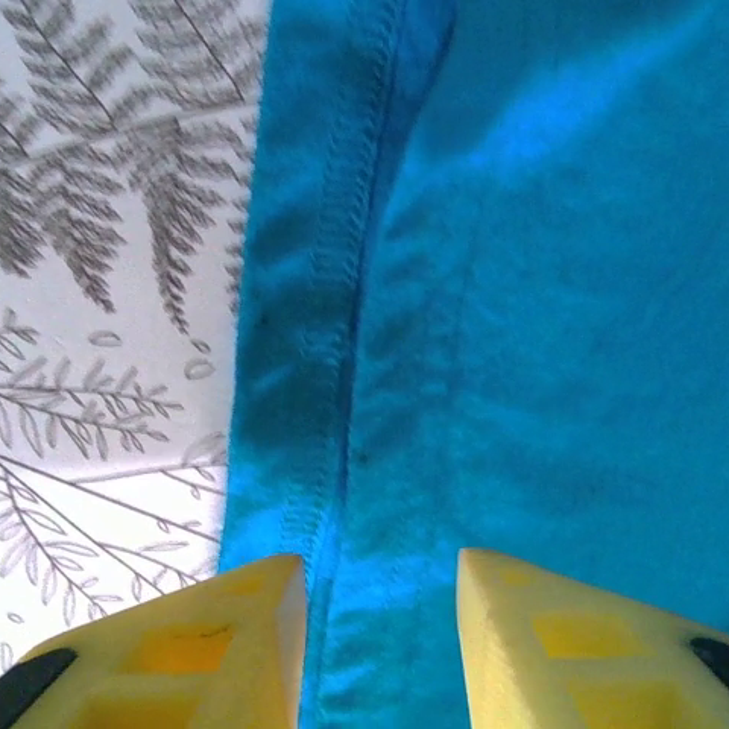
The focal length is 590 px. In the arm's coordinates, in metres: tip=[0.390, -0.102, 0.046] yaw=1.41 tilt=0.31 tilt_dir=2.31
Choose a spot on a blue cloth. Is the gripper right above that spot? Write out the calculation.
Blue cloth: at (545, 333)
Going straight down, the gripper lands at: (355, 508)
Gap right in the image ~ 0.039 m
Gap up in the image ~ 0.035 m
Image right, in the arm's axes = (cos(yaw), sin(yaw)) = (cos(1.41), sin(1.41)) = (0.160, 0.987)
Image up, in the arm's axes = (-sin(yaw), cos(yaw)) = (-0.987, 0.160)
Move = gap right * image right + gap up * image up = 0.039 * (0.160, 0.987) + 0.035 * (-0.987, 0.160) = (-0.028, 0.044) m
New position = tip + move = (0.390, -0.102) + (-0.028, 0.044) = (0.362, -0.058) m
Distance to move = sqrt((-0.028)**2 + 0.044**2) = 0.052 m
Lined up (within 0.02 m)? 0.052 >= 0.02, so no
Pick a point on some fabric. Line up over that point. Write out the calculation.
Fabric: at (67, 170)
Going straight down, the gripper lands at: (355, 508)
Gap right in the image ~ -0.047 m
Gap up in the image ~ 0.065 m
Image right, in the arm's axes = (cos(yaw), sin(yaw)) = (cos(1.41), sin(1.41)) = (0.160, 0.987)
Image up, in the arm's axes = (-sin(yaw), cos(yaw)) = (-0.987, 0.160)
Move = gap right * image right + gap up * image up = -0.047 * (0.160, 0.987) + 0.065 * (-0.987, 0.160) = (-0.072, -0.036) m
New position = tip + move = (0.390, -0.102) + (-0.072, -0.036) = (0.318, -0.138) m
Distance to move = sqrt((-0.072)**2 + (-0.036)**2) = 0.080 m
Lined up before the move (within 0.02 m)? 0.080 >= 0.02, so no
